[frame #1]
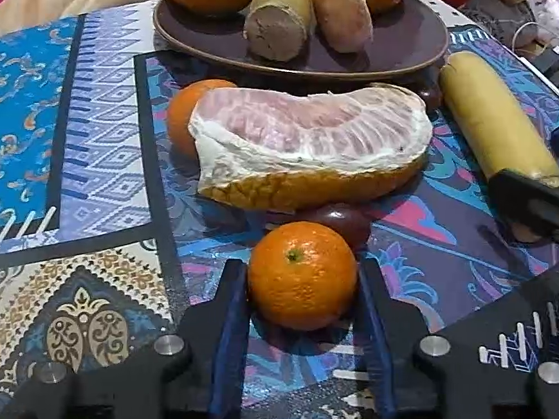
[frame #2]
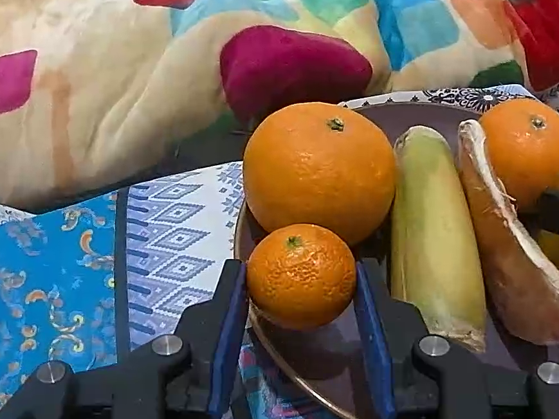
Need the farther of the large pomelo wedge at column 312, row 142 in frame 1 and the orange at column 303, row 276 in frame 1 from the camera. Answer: The large pomelo wedge
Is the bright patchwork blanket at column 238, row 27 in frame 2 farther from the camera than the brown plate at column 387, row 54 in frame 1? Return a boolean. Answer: True
